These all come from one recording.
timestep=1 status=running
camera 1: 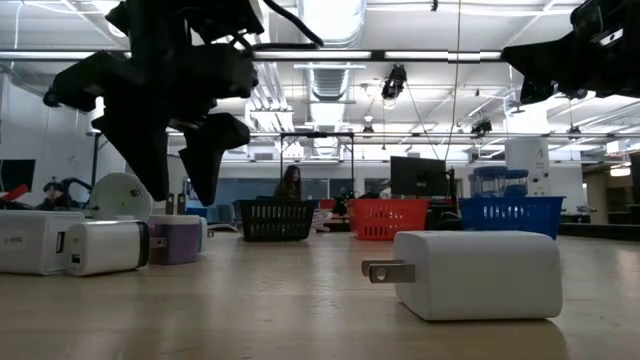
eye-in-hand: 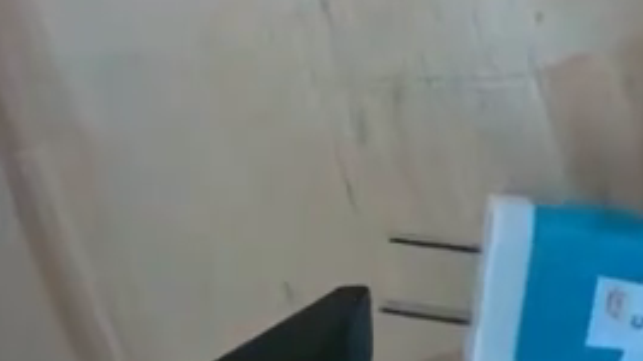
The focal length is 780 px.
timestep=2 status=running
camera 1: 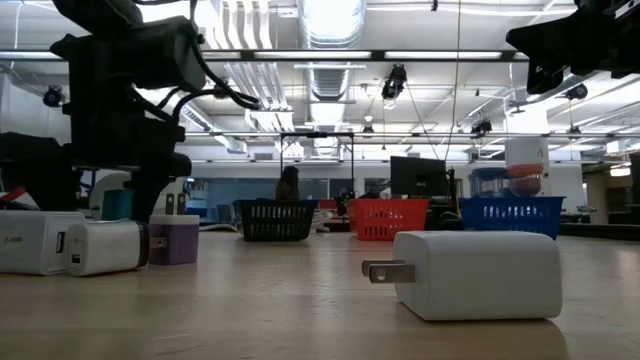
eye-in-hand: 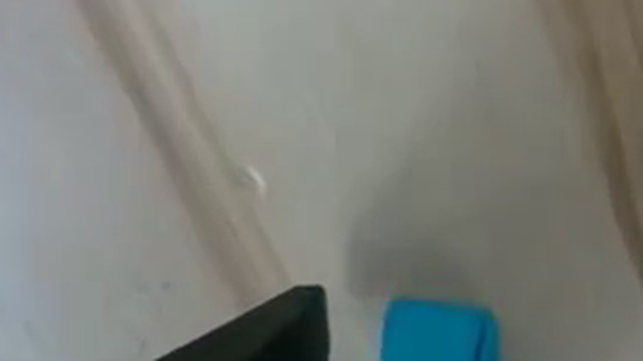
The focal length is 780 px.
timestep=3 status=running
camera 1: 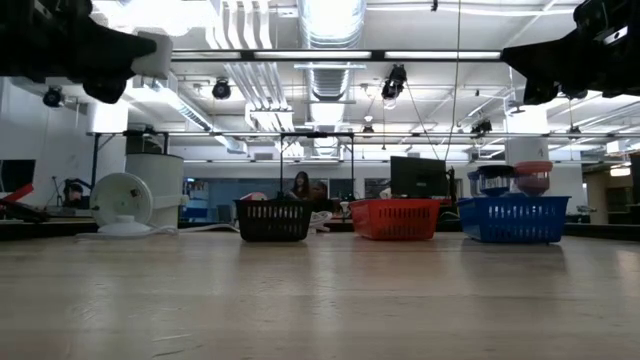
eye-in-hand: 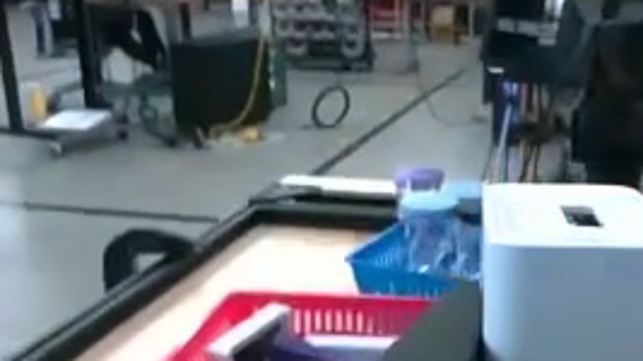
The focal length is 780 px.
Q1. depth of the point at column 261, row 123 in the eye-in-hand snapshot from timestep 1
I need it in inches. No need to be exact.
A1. 7 inches, roughly.

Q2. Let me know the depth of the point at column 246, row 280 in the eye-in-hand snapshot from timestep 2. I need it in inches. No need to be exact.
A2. About 5 inches from the camera.

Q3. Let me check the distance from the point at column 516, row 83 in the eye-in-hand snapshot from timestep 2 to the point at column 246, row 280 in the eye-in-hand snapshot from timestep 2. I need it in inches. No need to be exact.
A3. I get 2 inches.

